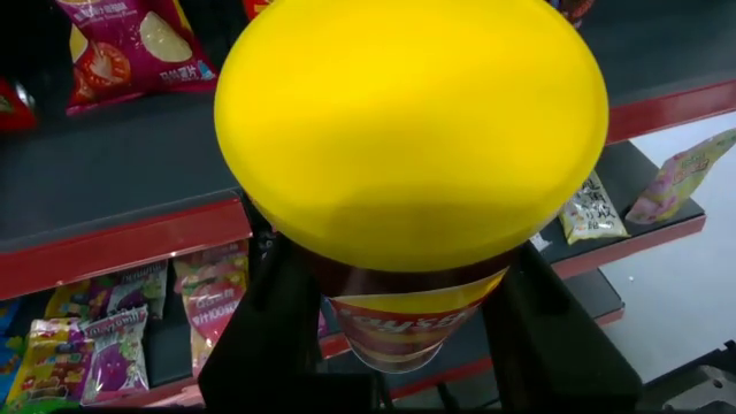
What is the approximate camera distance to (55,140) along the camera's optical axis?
1.262 feet

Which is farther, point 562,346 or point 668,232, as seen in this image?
point 668,232

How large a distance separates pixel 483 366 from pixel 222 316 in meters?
0.707

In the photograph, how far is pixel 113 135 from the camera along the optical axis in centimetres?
38.6

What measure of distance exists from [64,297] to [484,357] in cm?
97.5

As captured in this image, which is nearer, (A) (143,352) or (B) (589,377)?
(B) (589,377)

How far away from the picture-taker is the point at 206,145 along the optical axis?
14.48 inches

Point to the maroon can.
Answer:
(411, 115)

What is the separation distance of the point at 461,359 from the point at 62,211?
3.140ft

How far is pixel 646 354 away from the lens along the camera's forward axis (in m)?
1.146

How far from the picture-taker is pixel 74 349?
653 millimetres

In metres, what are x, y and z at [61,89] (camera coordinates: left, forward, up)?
(0.363, 0.437, 0.146)

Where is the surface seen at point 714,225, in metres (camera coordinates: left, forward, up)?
(-1.261, 1.362, -0.047)

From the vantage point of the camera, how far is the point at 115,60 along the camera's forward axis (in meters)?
0.376

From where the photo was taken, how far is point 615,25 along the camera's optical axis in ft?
1.556

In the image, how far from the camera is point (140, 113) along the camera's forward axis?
40.7 centimetres

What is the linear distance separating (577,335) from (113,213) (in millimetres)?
355

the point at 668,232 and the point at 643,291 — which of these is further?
the point at 643,291
